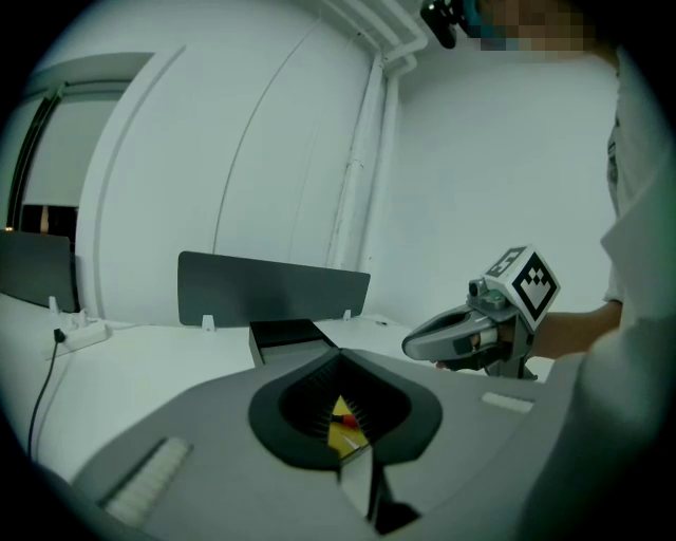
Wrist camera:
1. How far from the camera would you say pixel (323, 217) is? Report lengths in cm. Leave out the unit.
75.4
2. Quick one: depth of pixel (395, 171)? Report lengths in cm. Leave out the unit.
105.4
3. What's the depth to pixel (364, 330)? Report lengths in cm. Leave out the unit.
72.4
4. Guess how far pixel (354, 142) is from the lens. Report lengths in cm. Leave out the unit.
72.6
5. Estimate the distance that separates pixel (364, 330) and pixel (323, 217). Report lengths in cm. Leave out the unit.
58.0
6. Depth estimate for pixel (286, 303), please. Report lengths in cm. Leave out the unit.
58.7
